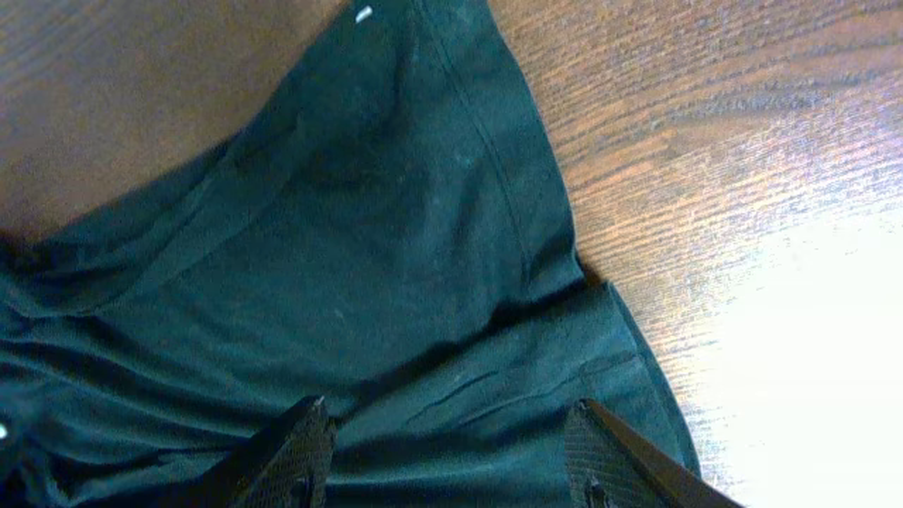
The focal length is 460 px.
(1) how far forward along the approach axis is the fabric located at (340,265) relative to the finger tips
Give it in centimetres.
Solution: 12.5 centimetres
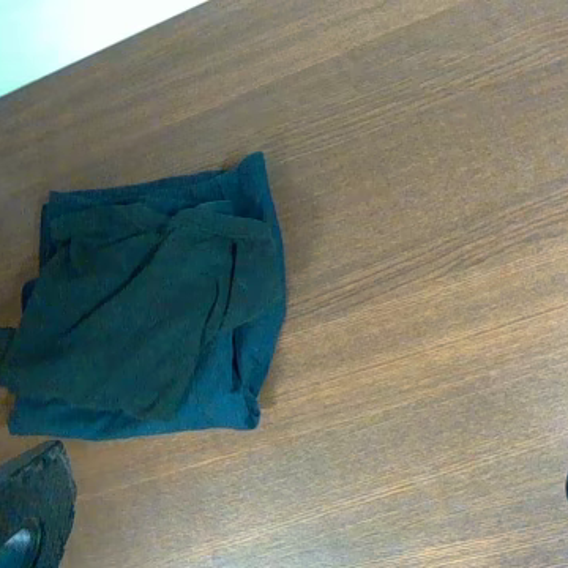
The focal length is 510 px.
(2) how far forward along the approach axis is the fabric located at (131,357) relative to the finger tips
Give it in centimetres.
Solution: 29.8 centimetres
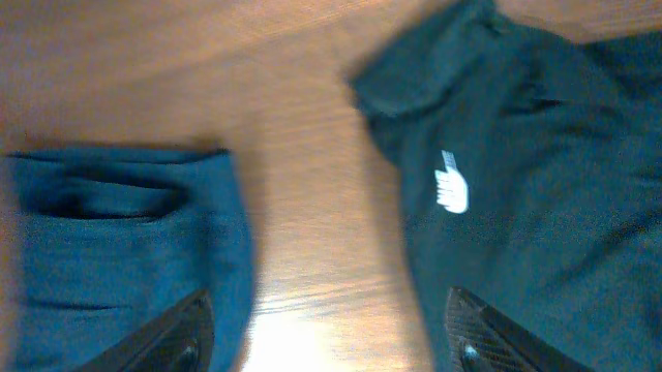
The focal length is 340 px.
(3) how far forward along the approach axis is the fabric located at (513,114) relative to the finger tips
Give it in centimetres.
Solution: 20.7 centimetres
